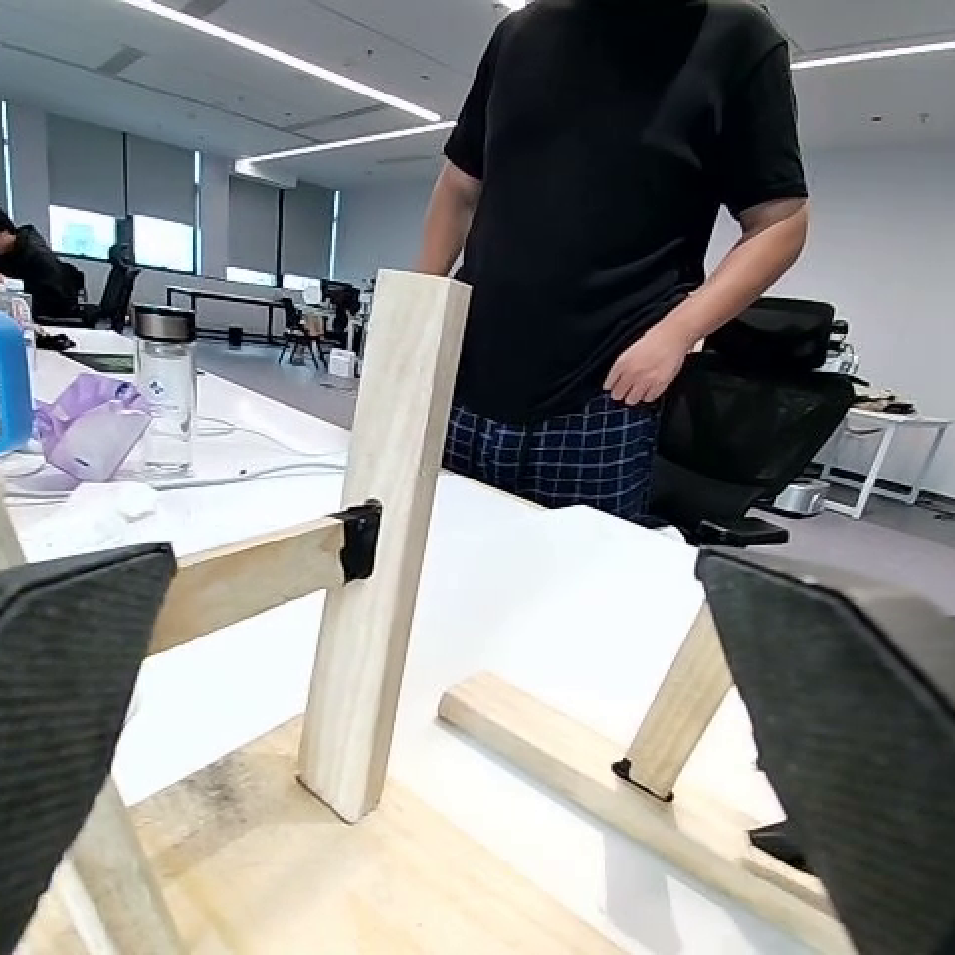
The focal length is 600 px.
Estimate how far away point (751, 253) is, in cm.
77.2
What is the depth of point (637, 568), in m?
0.606
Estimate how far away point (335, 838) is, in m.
0.234
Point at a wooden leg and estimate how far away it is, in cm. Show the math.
Position in the image: (418, 323)
Edge pixels: (335, 810), (426, 275)
Size in the image = sqrt((426 - 335)^2 + (810 - 275)^2) = 543 px
Real size ≈ 21.6 cm
Depth = focal length * real size / size in the image = 600 * 21.6 / 543 = 23.9 cm
